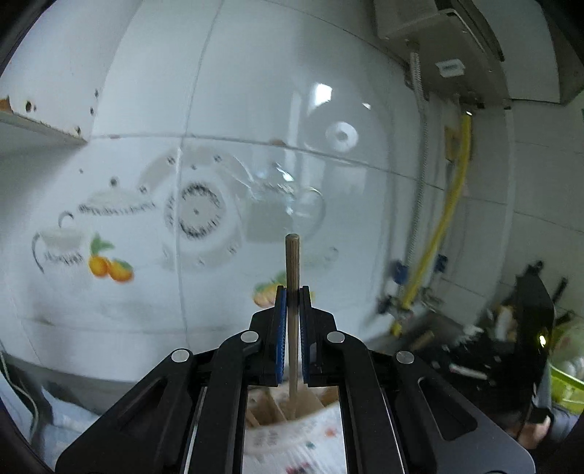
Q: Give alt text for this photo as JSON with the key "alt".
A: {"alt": "A dark gripper holding an upright wooden stick in front of a white tiled kitchen wall"}
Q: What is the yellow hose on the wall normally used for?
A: It is normally used to carry gas to an appliance.
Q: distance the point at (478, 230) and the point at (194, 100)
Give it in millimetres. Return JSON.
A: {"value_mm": 673}
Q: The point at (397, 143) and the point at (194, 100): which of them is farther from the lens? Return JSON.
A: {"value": "point at (397, 143)"}
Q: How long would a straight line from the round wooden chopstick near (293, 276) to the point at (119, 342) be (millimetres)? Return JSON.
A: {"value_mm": 298}
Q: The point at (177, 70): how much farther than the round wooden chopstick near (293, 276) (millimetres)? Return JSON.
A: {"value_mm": 69}
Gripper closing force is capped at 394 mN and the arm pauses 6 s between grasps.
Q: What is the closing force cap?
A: 394 mN
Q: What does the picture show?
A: A dark gripper holds a thin wooden stick upright over a white container, in front of glossy white tiles decorated with teapots and fruit.
